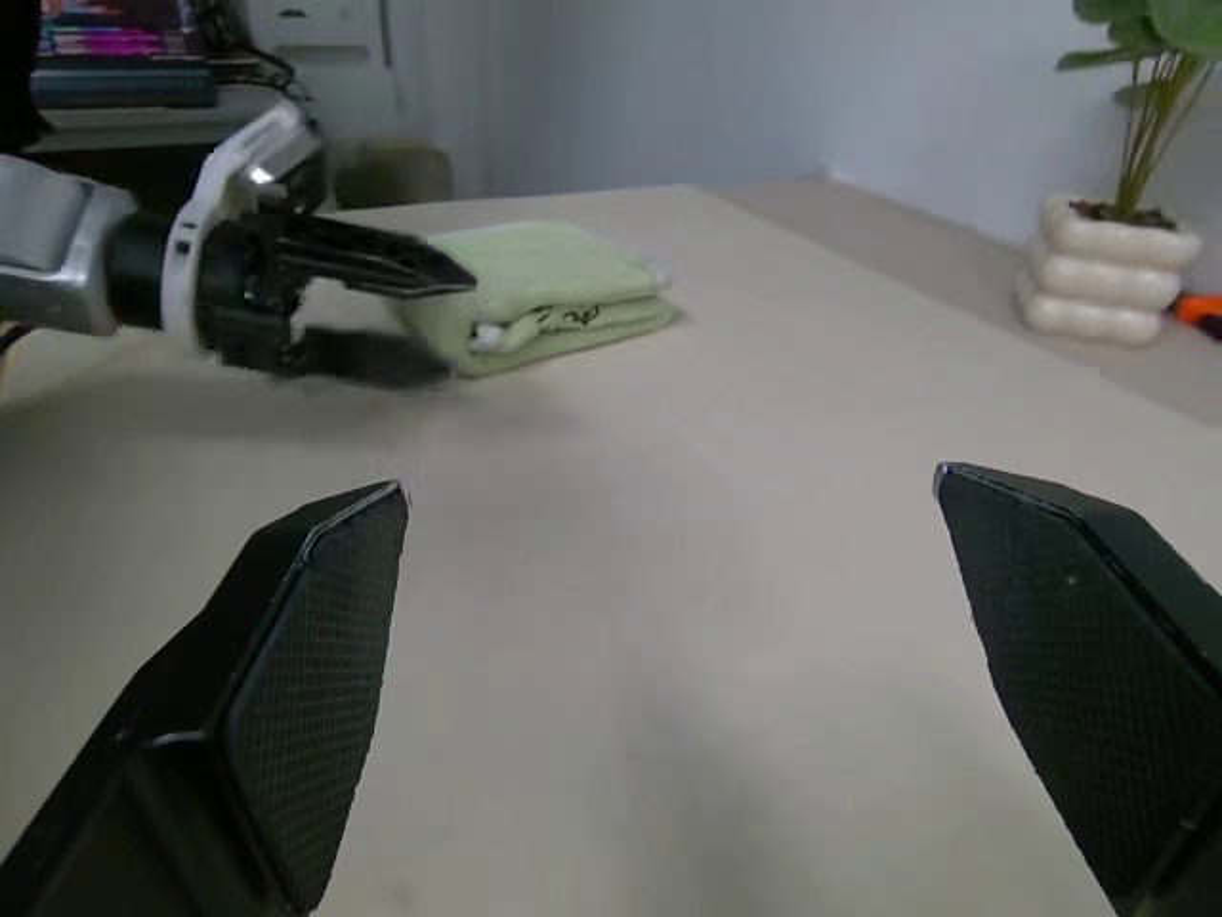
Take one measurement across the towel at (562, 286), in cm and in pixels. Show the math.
True size ≈ 16.4 cm
Edge pixels: (399, 316), (658, 269)
Size in pixels = √((658 − 399)² + (316 − 269)²) = 263 px
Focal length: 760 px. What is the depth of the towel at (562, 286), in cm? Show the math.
Distance = focal length × true size ÷ size in pixels = 760 × 16.4 ÷ 263 = 47.4 cm
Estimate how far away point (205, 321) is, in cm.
30.8
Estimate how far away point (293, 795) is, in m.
0.064
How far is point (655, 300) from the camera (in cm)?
49.4
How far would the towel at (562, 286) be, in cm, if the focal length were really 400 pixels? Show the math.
Distance = focal length × true size ÷ size in pixels = 400 × 16.4 ÷ 263 = 24.9 cm
